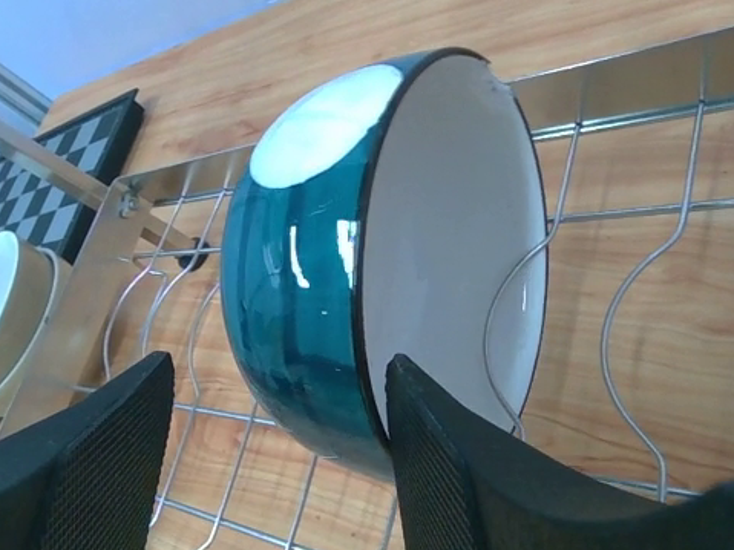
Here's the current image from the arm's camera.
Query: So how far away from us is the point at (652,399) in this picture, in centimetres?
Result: I'd estimate 22.7 cm.
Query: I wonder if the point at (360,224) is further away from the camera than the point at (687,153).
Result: nope
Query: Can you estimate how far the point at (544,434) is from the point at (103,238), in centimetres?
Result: ~26.1 cm
